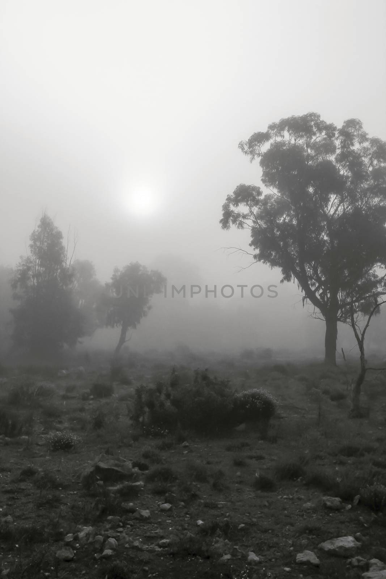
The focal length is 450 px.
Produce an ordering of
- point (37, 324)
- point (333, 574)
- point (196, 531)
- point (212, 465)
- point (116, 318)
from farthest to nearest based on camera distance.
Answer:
point (116, 318)
point (37, 324)
point (212, 465)
point (196, 531)
point (333, 574)

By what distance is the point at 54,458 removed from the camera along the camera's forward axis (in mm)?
9883

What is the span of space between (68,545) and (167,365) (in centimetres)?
2655

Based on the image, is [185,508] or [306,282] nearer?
[185,508]

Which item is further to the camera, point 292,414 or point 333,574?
point 292,414

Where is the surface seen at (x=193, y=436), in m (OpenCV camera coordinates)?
(0.01, 3.89, 11.89)

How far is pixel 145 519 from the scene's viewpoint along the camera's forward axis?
680cm

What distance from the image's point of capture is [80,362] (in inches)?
1473

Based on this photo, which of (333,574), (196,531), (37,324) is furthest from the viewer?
(37,324)

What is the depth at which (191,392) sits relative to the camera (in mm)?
13180

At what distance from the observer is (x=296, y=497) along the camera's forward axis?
783 cm

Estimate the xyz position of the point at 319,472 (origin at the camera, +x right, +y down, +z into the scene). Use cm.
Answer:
(236, 342, 840)

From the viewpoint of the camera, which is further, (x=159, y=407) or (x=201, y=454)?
(x=159, y=407)

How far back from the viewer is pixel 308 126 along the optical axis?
2773 cm

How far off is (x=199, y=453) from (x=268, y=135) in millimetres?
23267

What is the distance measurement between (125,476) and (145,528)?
6.75 ft

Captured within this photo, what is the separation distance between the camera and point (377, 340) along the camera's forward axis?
79.1 metres

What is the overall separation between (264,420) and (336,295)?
15079 millimetres

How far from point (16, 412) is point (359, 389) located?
10484 millimetres

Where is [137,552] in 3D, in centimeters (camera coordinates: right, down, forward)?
(-71, 337, 577)

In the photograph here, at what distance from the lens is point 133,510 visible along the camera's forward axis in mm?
7074

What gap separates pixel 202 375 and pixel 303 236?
48.5 ft

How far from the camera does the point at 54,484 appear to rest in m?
8.05
